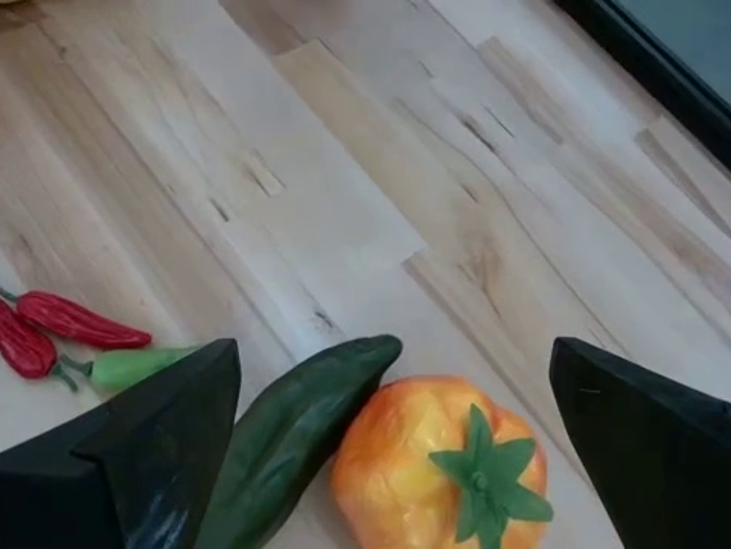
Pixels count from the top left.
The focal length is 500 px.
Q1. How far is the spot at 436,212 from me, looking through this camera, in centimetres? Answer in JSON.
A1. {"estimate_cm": 28.5}

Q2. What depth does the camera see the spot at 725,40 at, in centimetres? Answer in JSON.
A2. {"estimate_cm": 197.2}

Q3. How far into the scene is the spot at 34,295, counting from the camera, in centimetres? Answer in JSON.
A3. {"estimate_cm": 20.7}

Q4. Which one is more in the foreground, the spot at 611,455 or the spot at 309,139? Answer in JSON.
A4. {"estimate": "spot at 611,455"}

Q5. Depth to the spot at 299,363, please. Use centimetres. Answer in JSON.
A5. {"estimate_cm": 23.4}

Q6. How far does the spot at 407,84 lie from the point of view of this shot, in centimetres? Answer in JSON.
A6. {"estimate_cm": 31.7}

